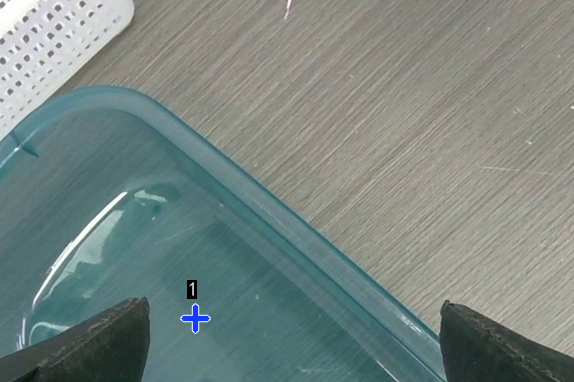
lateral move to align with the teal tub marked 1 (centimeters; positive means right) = -7.2
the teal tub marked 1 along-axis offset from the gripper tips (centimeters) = 10.5
